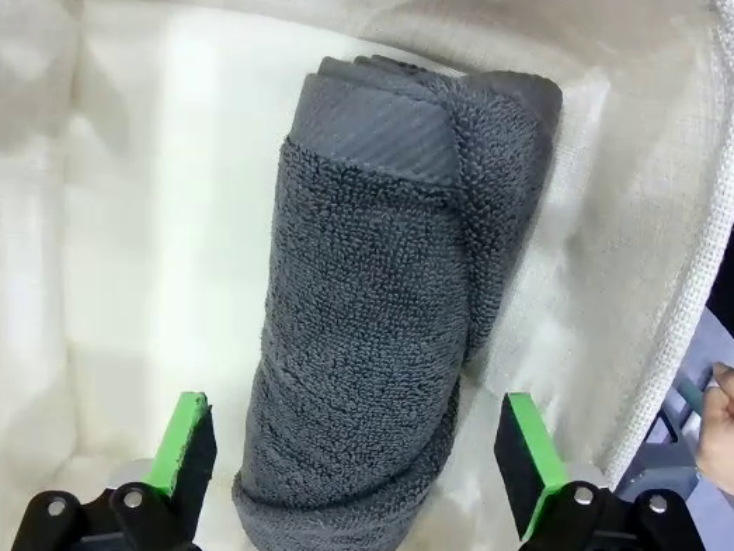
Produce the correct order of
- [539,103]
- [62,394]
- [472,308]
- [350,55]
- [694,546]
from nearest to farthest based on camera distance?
1. [694,546]
2. [539,103]
3. [472,308]
4. [350,55]
5. [62,394]

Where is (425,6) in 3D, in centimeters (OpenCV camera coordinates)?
(2.0, -9.3, 15.9)

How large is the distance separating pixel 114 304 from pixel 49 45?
0.120 meters

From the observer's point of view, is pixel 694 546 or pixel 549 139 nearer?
pixel 694 546

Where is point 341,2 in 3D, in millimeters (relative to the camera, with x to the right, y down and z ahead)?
(-9, -99, 166)

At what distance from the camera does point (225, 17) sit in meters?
0.174

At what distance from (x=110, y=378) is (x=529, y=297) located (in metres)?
0.202

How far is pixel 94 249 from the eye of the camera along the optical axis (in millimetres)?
207

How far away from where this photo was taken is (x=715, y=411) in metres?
0.340

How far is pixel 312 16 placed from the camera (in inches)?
6.82

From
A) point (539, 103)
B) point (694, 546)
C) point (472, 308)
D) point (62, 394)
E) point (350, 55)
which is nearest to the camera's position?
point (694, 546)

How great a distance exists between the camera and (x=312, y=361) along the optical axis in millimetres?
145

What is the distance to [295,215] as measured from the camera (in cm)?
13.3

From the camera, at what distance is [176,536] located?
80 mm

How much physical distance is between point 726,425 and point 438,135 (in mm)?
375

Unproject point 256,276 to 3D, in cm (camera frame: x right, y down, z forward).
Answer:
(-4.8, 0.0, 21.6)

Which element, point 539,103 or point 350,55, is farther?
point 350,55

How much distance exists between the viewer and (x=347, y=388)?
0.480ft

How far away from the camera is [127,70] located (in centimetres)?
17.9

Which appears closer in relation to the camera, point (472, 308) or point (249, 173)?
point (472, 308)

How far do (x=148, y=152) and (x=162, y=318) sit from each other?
7.6cm

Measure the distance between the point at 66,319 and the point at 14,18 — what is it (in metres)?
0.143

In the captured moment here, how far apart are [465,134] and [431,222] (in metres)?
0.024
